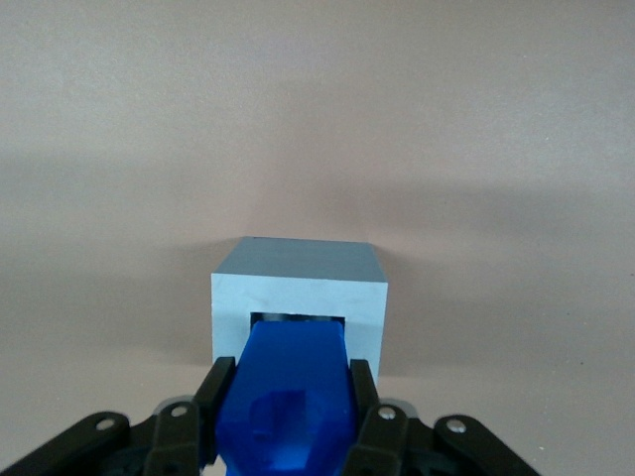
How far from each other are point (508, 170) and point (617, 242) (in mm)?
99

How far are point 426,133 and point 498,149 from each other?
0.167 feet

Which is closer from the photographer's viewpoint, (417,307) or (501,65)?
(501,65)

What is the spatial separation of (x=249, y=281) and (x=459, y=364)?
0.191 m

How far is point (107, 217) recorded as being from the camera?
0.266 m

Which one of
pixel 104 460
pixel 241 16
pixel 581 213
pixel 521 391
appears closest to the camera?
pixel 104 460

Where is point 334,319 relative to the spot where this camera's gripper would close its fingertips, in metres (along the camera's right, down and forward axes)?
(0.017, -0.010, 0.051)

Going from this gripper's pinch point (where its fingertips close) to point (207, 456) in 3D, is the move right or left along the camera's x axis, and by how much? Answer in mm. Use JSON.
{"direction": "left", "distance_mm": 24}

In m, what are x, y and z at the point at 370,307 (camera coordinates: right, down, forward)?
(0.025, 0.036, 0.200)

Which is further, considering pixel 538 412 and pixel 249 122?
pixel 538 412

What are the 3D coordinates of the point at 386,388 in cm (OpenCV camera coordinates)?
(5.1, 11.8, 29.9)

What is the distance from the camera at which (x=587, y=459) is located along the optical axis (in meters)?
0.316

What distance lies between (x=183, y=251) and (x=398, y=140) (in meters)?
0.168

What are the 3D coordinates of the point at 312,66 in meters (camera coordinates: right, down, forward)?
(-0.006, -0.110, 0.243)

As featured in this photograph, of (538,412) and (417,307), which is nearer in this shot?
(417,307)

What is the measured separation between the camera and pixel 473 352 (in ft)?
0.958

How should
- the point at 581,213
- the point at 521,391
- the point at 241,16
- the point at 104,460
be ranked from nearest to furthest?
the point at 104,460 < the point at 241,16 < the point at 581,213 < the point at 521,391

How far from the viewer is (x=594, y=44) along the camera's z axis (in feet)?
0.791

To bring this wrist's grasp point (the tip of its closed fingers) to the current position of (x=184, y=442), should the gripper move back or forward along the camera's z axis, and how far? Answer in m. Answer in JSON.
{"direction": "back", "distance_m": 0.066}

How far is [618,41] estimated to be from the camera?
24.1 cm

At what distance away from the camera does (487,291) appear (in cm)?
28.0

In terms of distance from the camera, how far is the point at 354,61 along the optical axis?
24.3cm

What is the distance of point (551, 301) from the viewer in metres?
0.283

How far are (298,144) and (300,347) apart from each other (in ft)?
0.463

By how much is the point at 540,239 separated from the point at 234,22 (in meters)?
0.253

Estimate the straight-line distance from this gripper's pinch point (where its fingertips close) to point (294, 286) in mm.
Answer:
50

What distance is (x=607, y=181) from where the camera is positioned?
0.859 ft
